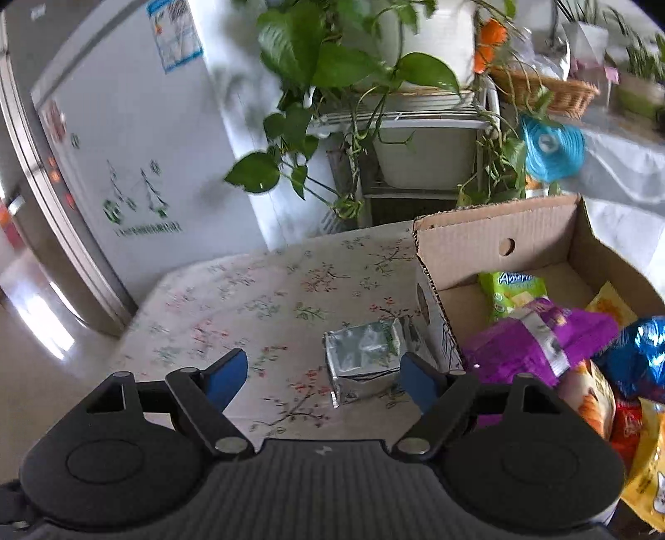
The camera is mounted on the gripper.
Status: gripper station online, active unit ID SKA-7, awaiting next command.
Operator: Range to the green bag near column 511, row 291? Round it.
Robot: 0.24 m
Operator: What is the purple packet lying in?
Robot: An open cardboard box
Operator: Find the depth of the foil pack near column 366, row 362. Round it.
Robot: 0.22 m
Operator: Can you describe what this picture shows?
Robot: A two-jawed black gripper faces a table with a silver packet and an open box of colourful snack bags, with a trailing green plant on a rack behind.
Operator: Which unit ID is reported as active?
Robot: The active unit ID is SKA-7.
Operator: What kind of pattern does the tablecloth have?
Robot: It has a pattern of small red and green sprigs on a pale background.
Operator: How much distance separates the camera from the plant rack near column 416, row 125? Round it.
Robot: 0.29 m
